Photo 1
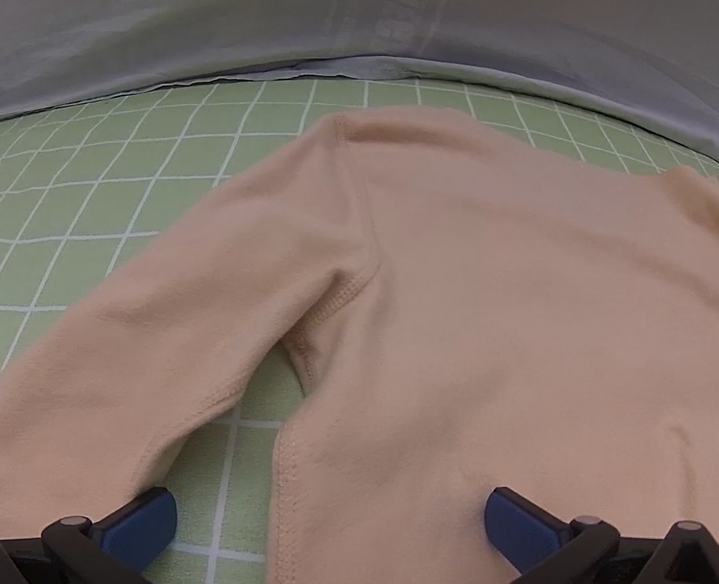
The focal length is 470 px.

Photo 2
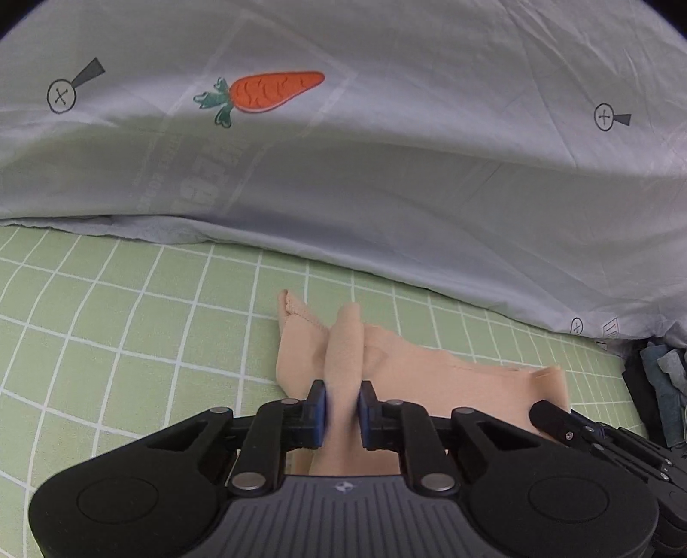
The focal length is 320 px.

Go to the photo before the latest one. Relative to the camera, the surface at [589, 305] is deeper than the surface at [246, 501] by 7 cm.
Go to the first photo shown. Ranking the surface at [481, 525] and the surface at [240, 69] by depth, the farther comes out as the surface at [240, 69].
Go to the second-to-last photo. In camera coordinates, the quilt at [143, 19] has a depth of 29 cm.
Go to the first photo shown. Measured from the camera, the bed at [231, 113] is 29 cm away.
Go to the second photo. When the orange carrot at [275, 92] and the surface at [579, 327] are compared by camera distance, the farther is the surface at [579, 327].
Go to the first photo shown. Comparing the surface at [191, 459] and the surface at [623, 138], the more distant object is the surface at [623, 138].
